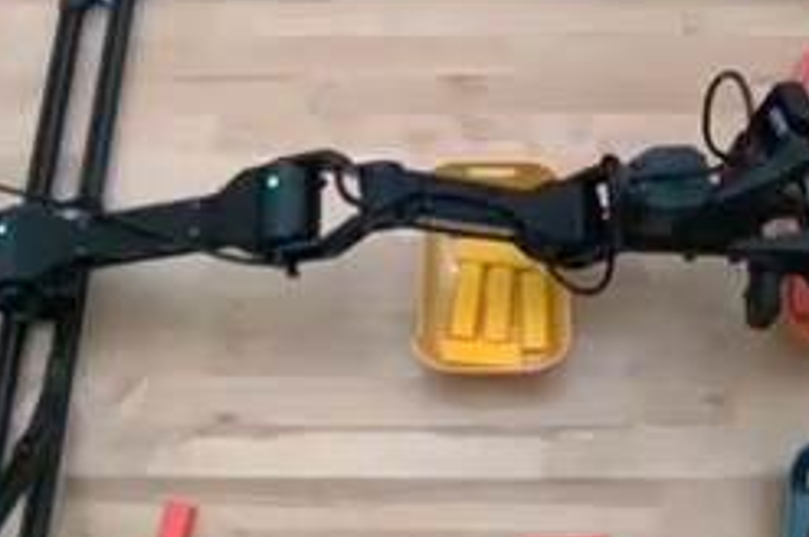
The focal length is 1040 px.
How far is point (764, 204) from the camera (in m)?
0.872
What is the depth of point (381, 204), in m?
0.834
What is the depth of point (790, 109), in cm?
76.4
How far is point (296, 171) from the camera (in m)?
0.863
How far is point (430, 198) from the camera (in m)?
0.859
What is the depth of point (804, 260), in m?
0.749
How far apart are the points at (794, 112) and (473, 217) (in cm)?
27.4
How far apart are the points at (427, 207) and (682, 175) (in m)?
0.212
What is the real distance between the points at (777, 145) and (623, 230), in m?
0.176
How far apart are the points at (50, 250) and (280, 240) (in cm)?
22.3
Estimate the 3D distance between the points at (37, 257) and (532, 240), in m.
0.428
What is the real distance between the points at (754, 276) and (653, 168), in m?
0.138
